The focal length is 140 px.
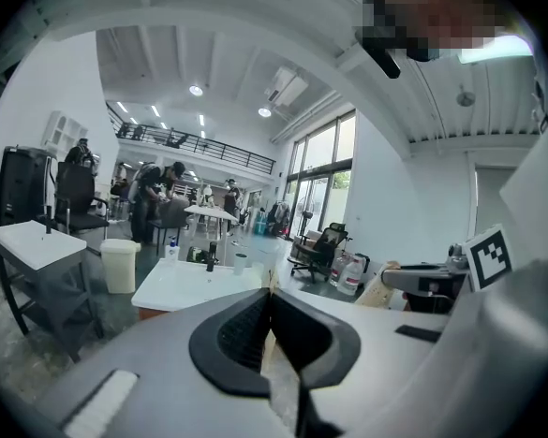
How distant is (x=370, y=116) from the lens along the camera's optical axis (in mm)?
1355

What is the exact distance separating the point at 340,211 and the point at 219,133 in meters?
6.031

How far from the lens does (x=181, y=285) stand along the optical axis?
20.69 inches

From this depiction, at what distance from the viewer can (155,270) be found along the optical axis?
0.556 metres

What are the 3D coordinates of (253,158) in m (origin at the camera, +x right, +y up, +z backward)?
(-0.968, 2.906, -6.409)

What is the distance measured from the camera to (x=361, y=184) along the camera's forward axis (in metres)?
2.684

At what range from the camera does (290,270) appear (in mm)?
2393

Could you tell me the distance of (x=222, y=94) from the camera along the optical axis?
485.8 cm

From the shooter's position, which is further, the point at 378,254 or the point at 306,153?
the point at 306,153

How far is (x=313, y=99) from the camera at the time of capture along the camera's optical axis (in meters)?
4.137

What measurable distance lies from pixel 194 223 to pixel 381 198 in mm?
2976

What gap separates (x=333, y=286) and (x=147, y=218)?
297.8cm

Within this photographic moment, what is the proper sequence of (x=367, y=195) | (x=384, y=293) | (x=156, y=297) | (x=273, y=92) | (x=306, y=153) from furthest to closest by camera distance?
1. (x=306, y=153)
2. (x=273, y=92)
3. (x=367, y=195)
4. (x=156, y=297)
5. (x=384, y=293)

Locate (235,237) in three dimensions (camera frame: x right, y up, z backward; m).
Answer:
(-1.068, -0.512, -3.823)

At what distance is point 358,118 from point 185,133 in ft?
21.607

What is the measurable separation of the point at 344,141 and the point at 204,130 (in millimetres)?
5760

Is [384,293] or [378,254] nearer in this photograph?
[384,293]

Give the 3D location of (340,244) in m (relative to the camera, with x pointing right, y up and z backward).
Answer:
(1.265, -0.488, -2.545)

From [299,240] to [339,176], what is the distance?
2074 mm

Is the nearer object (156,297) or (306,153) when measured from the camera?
(156,297)

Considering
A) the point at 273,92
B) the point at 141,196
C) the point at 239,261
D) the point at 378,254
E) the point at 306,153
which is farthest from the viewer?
the point at 306,153

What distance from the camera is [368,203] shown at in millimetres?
2475

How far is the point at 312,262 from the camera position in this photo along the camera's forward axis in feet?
7.556
